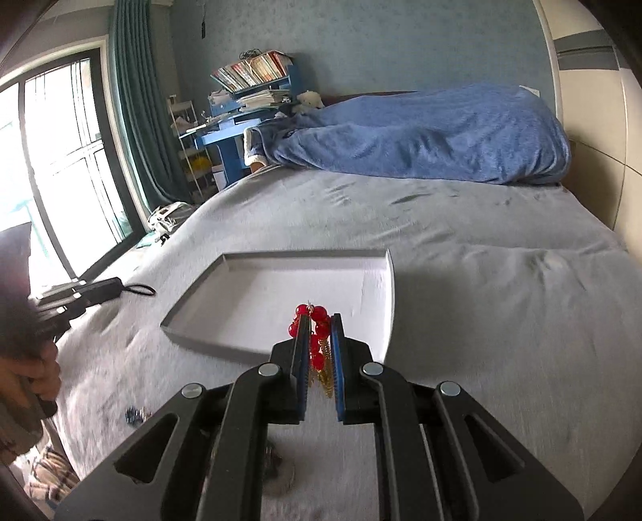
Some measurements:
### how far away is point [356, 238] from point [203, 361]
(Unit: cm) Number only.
34.3

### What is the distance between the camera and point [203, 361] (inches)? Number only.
10.8

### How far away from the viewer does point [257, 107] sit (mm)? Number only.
1156

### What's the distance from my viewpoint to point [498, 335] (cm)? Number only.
22.5

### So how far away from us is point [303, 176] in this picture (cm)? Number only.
93.6

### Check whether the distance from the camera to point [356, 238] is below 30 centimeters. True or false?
false

